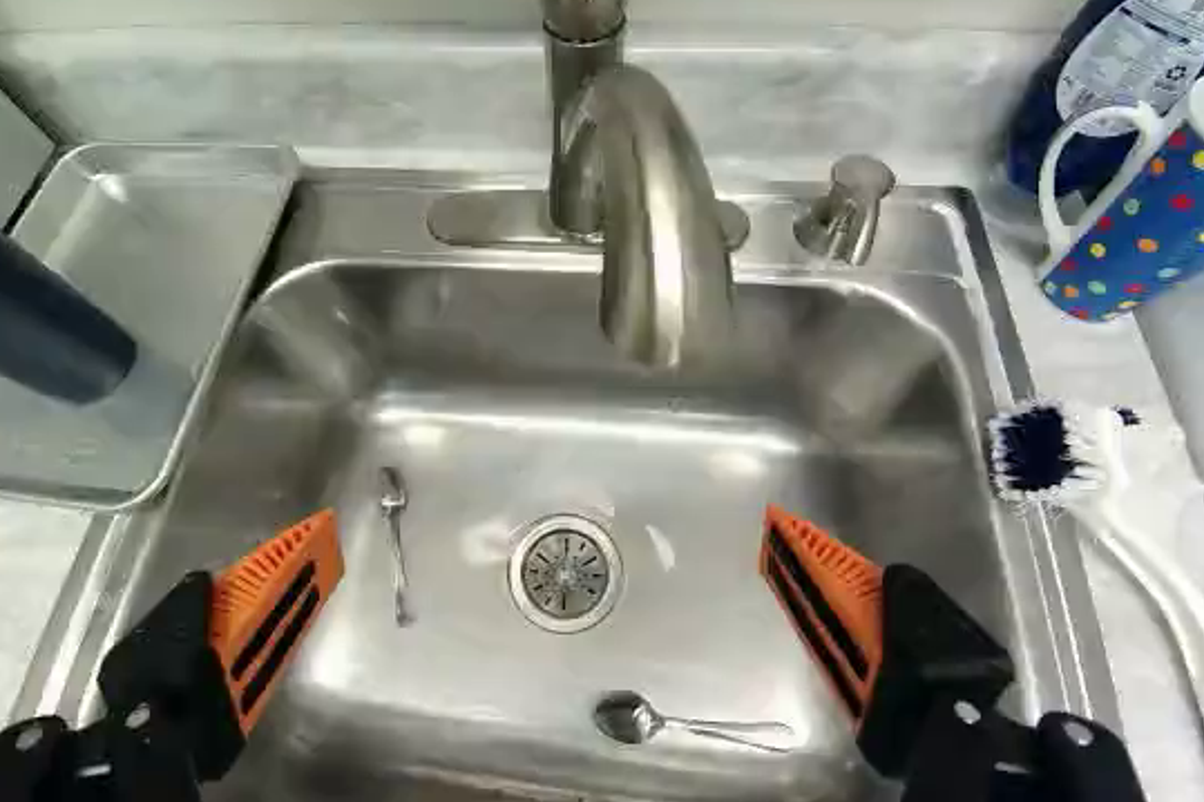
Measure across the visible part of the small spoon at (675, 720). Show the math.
True size ≈ 16.7 cm
Endpoints: (594, 715), (788, 727)
Size in pixels = √((788 - 594)² + (727 - 715)²) = 194 px
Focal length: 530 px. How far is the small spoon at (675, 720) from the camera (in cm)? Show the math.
Depth = focal length × true size / size in pixels = 530 × 16.7 / 194 = 45.6 cm
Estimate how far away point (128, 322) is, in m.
0.437
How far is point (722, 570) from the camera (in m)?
0.523
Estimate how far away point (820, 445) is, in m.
0.527
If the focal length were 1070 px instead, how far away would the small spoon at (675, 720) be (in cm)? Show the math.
Depth = focal length × true size / size in pixels = 1070 × 16.7 / 194 = 92.1 cm
